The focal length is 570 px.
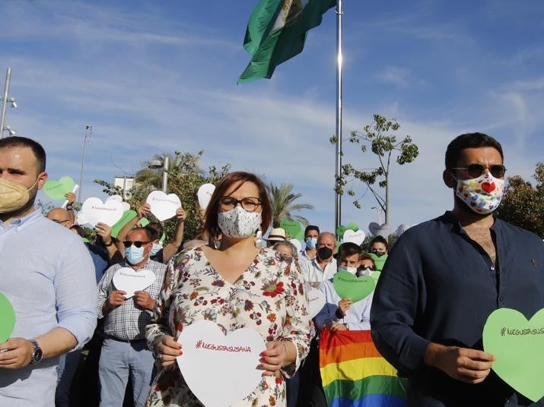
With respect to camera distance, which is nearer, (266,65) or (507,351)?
(507,351)

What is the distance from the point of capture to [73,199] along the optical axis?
7268mm

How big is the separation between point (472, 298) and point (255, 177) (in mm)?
1222

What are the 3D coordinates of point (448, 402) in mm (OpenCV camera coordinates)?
(625, 704, 1981)

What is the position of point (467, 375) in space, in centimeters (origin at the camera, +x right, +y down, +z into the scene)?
(63, 55, 180)

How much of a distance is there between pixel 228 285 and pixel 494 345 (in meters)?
1.13

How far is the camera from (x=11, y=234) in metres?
2.42

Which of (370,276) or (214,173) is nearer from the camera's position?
(370,276)

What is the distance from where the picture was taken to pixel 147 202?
6906 mm

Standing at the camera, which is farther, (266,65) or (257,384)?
(266,65)

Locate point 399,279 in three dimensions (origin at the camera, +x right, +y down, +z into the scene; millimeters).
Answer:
(487, 288, 2153)

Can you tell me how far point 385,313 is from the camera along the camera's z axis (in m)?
2.12

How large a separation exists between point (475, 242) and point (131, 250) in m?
3.53

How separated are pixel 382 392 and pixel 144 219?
3909mm

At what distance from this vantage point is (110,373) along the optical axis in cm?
476

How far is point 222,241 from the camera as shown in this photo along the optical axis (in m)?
2.75

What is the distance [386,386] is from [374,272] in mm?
1186

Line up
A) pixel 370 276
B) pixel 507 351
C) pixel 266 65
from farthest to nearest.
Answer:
pixel 266 65 → pixel 370 276 → pixel 507 351

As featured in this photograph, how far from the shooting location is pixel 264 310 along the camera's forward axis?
8.11 feet

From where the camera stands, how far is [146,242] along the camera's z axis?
5135 millimetres

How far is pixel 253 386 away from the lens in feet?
7.48

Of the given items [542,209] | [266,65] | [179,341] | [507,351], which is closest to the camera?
[507,351]

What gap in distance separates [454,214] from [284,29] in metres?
12.9
